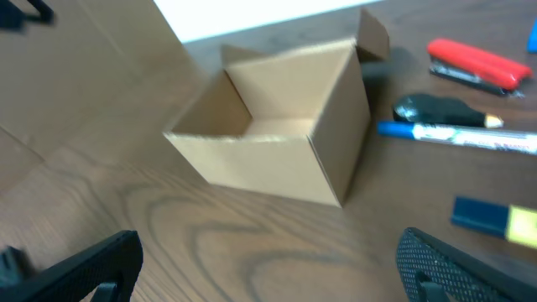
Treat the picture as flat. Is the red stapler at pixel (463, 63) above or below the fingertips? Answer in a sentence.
The red stapler at pixel (463, 63) appears above the fingertips in the picture.
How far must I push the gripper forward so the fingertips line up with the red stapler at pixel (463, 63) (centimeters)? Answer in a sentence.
The approach-axis offset between the TCP and the red stapler at pixel (463, 63) is 23.4 cm.
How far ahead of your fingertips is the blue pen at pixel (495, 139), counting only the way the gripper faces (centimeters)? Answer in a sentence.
To be level with the blue pen at pixel (495, 139), the gripper must still advance 14.8 cm.
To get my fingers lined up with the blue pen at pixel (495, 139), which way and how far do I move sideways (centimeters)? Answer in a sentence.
The off-center distance of the blue pen at pixel (495, 139) from the gripper centerline is 20.0 cm right.
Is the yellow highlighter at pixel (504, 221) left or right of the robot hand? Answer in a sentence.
To grasp the yellow highlighter at pixel (504, 221), the jaws have to slide right.
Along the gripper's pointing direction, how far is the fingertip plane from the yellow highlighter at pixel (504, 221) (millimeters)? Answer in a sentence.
The axial distance from the jaws to the yellow highlighter at pixel (504, 221) is 80 mm.
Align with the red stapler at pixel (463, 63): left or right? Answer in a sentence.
Relative to my fingers, the red stapler at pixel (463, 63) is on my right.
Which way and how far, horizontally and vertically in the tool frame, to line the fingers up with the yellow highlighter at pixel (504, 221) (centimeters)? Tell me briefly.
Move 16.6 cm right and 5.3 cm down.
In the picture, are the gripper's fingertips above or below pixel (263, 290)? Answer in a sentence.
The gripper's fingertips appear above pixel (263, 290) in the picture.
